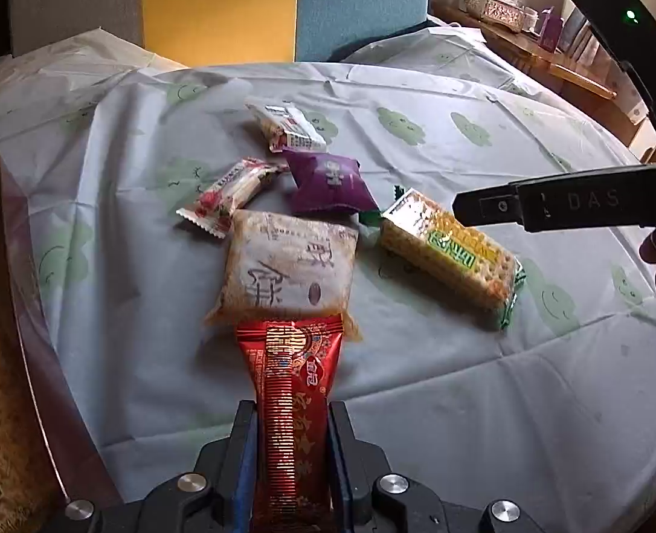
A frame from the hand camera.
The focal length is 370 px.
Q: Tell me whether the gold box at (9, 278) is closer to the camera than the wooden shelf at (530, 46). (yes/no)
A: yes
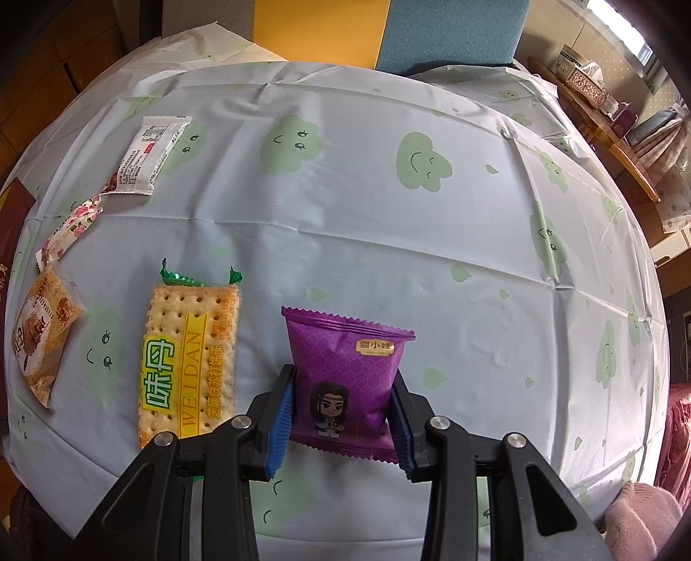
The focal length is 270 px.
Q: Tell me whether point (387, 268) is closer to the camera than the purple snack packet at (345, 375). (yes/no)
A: no
